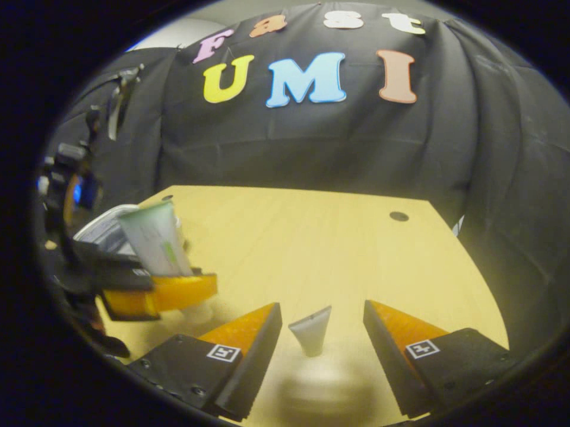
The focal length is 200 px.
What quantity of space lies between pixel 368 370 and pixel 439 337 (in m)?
0.153

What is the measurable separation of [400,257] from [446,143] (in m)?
0.572

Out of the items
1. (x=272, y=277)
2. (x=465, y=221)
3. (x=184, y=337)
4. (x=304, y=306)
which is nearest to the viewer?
(x=184, y=337)

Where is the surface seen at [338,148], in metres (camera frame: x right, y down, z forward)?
(0.184, -0.274, 0.663)

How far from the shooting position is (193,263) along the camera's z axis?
348mm

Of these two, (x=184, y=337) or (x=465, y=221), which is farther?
(x=465, y=221)

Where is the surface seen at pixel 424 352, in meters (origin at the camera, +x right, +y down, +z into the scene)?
(0.058, 0.069, 0.047)

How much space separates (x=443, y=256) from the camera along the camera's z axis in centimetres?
28.4

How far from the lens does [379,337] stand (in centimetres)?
8.7

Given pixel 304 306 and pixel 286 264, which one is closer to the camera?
pixel 304 306

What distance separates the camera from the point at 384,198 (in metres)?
0.555

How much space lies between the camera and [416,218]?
1.410 ft

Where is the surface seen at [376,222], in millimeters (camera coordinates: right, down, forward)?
(218, 20, 431)

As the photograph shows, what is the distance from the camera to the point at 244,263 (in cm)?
34.0

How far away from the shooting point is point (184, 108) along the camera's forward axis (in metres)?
0.771

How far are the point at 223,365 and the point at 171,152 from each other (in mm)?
1146

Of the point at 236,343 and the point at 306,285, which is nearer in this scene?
the point at 236,343

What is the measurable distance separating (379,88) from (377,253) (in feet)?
2.113

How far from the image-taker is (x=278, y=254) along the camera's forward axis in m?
0.356

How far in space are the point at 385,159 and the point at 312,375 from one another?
72.5 centimetres

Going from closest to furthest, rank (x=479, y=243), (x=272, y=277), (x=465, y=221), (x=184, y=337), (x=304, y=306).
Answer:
(x=184, y=337), (x=304, y=306), (x=272, y=277), (x=479, y=243), (x=465, y=221)

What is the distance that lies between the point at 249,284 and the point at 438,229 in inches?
17.61

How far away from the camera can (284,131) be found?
698 millimetres
